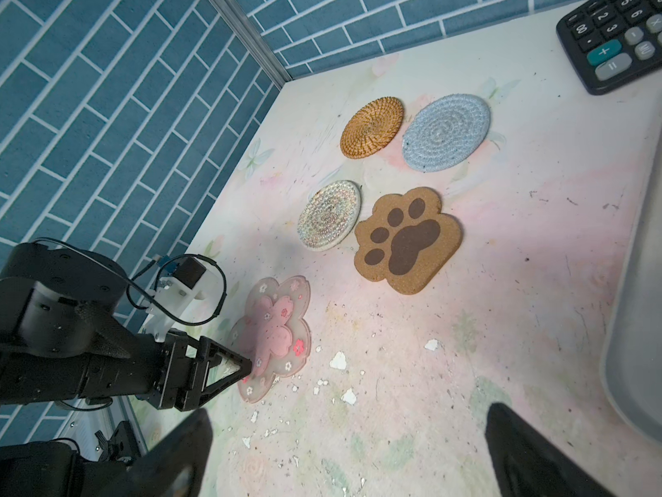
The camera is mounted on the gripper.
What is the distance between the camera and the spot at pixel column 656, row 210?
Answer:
The depth is 19.6 cm.
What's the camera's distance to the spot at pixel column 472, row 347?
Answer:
22.7 cm, roughly.
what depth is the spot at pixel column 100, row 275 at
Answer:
Roughly 21.9 cm.
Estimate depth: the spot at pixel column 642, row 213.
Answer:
Roughly 20.0 cm from the viewpoint.
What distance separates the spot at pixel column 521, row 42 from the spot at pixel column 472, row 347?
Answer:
~35.3 cm
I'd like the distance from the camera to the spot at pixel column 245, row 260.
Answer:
48.2 cm or so.
